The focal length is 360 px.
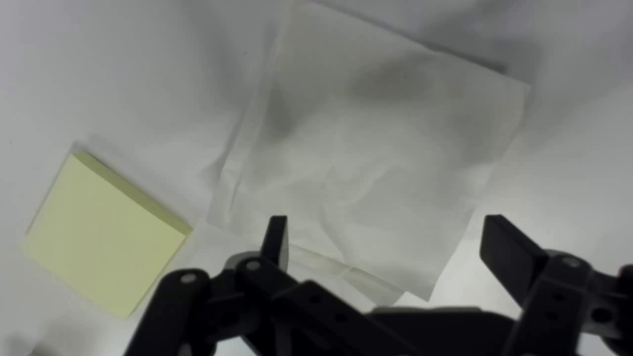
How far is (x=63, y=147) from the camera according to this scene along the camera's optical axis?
212 millimetres

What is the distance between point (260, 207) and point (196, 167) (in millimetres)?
43

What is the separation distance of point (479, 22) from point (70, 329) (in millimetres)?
317

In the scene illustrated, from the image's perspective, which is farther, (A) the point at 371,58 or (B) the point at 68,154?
(B) the point at 68,154

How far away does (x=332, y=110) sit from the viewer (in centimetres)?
18.9

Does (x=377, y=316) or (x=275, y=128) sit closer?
(x=377, y=316)

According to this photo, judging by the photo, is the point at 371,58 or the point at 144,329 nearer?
the point at 144,329

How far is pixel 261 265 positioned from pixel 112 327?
198 mm

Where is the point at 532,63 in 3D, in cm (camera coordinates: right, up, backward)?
(10.1, 5.6, -17.2)

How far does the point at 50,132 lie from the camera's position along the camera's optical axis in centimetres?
21.0

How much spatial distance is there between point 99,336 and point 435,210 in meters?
0.243

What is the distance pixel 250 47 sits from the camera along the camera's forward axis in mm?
183

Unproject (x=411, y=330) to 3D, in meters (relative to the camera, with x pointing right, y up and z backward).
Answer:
(0.022, -0.036, -0.088)

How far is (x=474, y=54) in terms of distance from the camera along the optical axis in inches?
6.82

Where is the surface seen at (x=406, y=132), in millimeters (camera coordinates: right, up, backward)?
(45, 25, -188)

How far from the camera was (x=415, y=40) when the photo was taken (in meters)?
0.174

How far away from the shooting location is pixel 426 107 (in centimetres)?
18.3

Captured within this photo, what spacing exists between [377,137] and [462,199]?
57 millimetres

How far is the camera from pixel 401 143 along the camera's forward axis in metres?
0.190

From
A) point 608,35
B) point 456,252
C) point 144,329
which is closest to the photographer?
point 144,329

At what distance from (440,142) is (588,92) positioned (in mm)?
71

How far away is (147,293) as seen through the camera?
234 millimetres

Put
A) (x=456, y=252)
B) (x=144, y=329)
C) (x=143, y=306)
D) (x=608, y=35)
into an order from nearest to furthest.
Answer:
(x=144, y=329) → (x=608, y=35) → (x=456, y=252) → (x=143, y=306)
